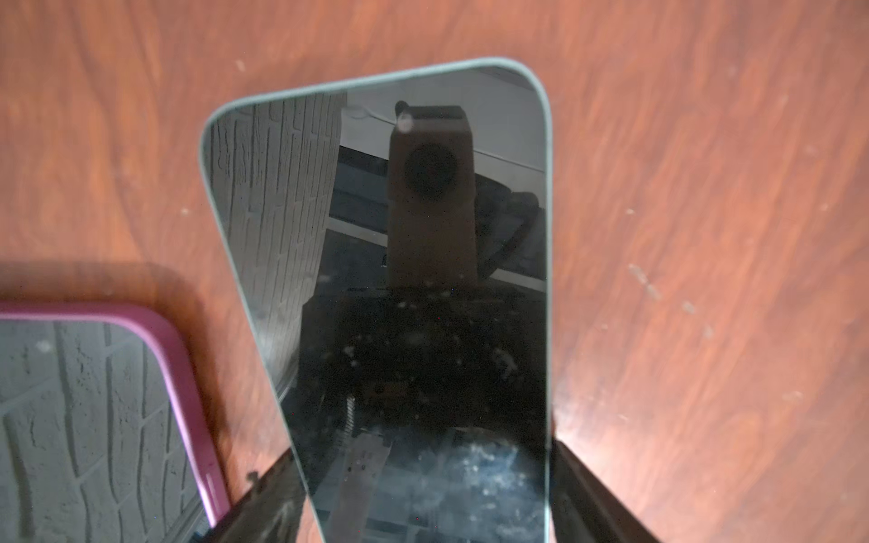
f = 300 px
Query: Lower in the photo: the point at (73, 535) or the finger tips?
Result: the point at (73, 535)
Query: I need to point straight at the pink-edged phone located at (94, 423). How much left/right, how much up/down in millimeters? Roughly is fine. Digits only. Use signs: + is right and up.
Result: -103, +9
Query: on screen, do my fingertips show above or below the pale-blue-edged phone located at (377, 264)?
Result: below
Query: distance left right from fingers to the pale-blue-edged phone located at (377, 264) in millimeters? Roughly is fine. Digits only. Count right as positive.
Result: -13
